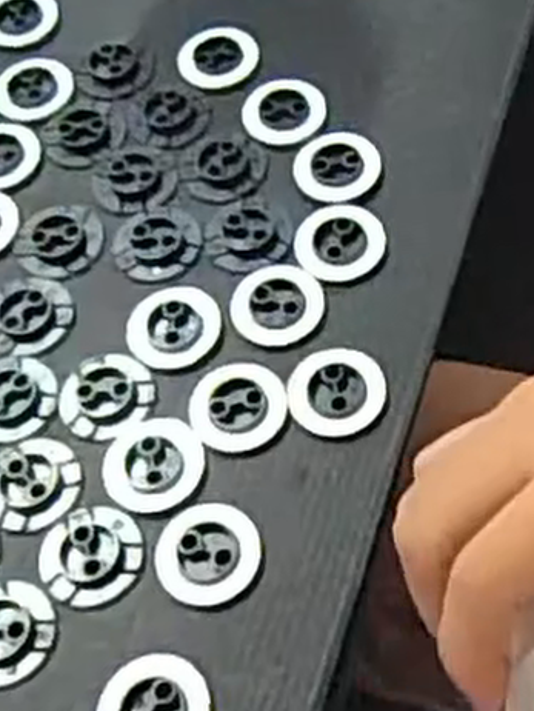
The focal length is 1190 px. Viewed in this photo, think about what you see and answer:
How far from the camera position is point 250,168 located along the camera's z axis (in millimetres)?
398

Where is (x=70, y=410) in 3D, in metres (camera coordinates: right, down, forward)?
(-0.057, 0.016, 0.359)

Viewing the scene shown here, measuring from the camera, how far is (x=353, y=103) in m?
0.408

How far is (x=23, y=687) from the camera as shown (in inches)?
12.60

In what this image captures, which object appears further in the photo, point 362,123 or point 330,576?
point 362,123

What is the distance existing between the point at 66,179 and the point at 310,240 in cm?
8.8

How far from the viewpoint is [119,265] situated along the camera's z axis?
0.385m

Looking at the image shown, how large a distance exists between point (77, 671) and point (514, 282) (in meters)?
0.637

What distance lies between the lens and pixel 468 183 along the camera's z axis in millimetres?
385

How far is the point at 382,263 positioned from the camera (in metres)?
0.370

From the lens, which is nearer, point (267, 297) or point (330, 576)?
point (330, 576)

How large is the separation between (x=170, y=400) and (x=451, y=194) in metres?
0.113

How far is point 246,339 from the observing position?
0.363 metres

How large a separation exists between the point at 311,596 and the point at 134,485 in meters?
0.060

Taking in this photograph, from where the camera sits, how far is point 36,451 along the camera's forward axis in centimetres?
35.5

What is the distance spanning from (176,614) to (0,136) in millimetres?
184

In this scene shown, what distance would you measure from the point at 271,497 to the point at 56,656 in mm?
70

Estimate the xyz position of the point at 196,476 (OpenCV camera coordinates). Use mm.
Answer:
(-20, 34, 343)

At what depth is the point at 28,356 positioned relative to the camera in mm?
371

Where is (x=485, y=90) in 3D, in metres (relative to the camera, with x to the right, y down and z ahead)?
(0.076, -0.093, 0.406)
